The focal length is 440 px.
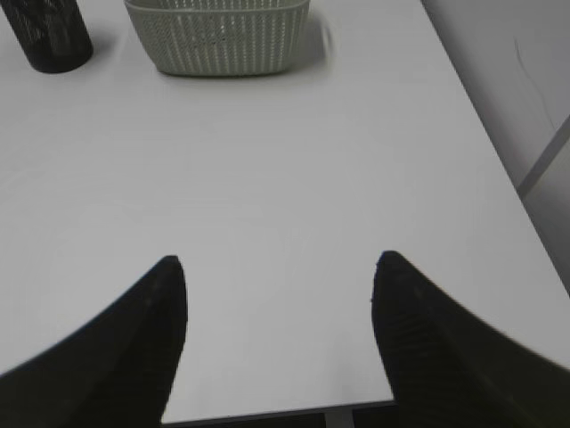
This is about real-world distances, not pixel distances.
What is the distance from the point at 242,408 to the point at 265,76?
1.141 feet

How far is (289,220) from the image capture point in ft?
1.256

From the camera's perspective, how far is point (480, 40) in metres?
0.500

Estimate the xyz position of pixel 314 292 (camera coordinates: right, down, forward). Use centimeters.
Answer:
(2.2, 7.4, 34.3)

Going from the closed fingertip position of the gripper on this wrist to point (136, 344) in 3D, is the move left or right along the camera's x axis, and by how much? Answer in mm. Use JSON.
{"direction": "left", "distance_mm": 27}

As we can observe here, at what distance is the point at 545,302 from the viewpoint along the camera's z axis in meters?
0.338

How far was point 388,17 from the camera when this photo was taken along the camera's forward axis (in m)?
0.567

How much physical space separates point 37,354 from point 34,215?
0.128 metres

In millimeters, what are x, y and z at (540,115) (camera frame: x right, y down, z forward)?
(236, -77, 410)

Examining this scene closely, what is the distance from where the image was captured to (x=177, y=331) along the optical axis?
0.110 meters

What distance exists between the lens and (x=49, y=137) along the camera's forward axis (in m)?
0.445

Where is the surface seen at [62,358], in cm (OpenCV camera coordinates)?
(-3.6, 2.6, 7.2)

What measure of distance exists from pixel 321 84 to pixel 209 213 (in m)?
0.206

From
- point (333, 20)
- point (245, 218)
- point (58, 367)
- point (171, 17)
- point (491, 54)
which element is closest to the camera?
point (58, 367)

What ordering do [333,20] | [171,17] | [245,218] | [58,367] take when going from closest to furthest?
1. [58,367]
2. [245,218]
3. [171,17]
4. [333,20]

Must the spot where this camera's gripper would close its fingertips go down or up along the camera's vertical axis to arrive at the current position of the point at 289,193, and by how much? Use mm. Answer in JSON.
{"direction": "up", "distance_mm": 30}

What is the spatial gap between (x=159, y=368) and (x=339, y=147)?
35.7cm

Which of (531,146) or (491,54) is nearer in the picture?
(531,146)

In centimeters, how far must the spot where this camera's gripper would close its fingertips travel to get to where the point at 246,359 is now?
21.4

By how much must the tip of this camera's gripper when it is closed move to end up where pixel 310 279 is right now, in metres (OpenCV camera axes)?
(0.020, 0.040, 0.228)

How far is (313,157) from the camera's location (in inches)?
16.77

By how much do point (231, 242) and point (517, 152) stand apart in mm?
289

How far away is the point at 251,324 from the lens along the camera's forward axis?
32.8 centimetres

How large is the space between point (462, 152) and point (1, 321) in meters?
0.421

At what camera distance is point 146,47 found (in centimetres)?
47.5

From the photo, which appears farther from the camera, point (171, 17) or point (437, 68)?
point (437, 68)

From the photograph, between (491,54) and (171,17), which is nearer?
(171,17)
